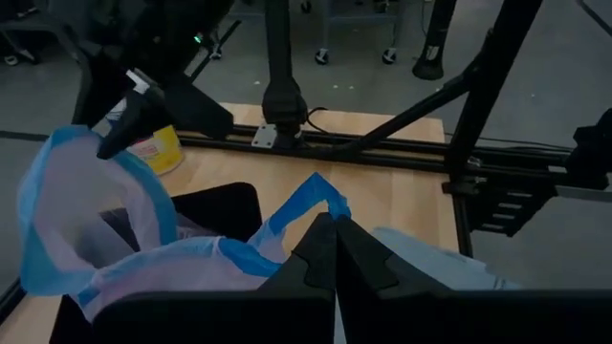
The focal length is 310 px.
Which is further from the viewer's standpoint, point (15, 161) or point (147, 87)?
point (15, 161)

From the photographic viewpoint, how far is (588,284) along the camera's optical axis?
1.380 m

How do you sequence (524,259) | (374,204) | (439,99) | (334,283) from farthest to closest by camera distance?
(524,259)
(374,204)
(439,99)
(334,283)

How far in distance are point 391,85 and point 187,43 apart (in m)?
2.408

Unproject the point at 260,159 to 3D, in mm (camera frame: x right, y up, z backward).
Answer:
(-110, 36, -721)

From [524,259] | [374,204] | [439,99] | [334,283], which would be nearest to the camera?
[334,283]

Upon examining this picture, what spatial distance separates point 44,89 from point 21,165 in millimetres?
1065

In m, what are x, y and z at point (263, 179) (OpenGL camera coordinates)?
(-0.097, -0.010, -0.679)

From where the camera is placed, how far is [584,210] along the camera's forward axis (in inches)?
64.72

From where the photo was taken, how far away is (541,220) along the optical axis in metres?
1.620

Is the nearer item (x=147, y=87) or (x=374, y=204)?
(x=147, y=87)

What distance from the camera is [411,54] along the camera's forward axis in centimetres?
276.5

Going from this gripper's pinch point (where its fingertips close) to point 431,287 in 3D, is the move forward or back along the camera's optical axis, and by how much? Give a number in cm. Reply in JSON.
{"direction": "back", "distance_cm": 5.0}

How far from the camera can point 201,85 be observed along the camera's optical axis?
2.636 metres

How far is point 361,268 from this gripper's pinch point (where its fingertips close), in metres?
0.040

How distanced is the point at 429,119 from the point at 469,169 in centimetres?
19.2

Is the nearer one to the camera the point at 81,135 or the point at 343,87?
the point at 81,135

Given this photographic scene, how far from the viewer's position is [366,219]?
1.945ft

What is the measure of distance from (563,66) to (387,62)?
4.702 ft

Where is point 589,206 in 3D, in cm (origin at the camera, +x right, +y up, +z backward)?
(152.5, -17.5, -165.6)

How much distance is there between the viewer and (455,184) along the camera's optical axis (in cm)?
62.5

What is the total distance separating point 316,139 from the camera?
0.731 meters

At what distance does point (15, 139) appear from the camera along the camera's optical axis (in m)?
2.321

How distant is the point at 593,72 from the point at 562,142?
1.049m

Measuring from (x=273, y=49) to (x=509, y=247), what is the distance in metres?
1.551

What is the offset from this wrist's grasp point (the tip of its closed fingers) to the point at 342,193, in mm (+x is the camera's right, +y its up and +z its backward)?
(62, -20, -531)

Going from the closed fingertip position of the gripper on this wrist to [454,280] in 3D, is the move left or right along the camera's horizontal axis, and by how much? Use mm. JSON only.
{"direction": "right", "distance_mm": 223}
